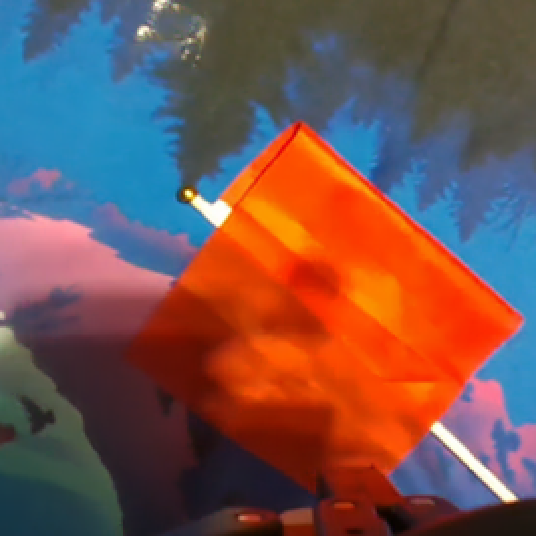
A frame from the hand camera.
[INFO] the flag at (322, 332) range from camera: 42.6 centimetres.
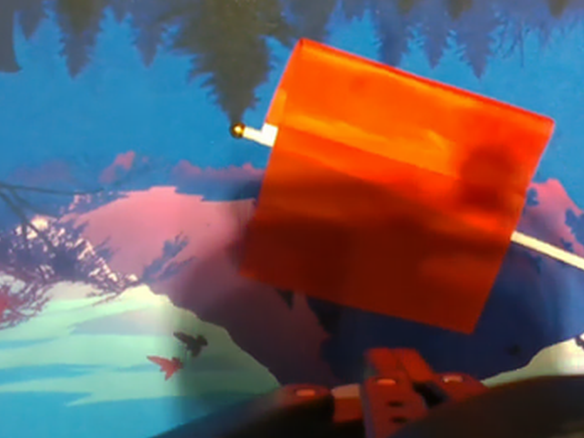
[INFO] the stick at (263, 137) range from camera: 41.4 centimetres.
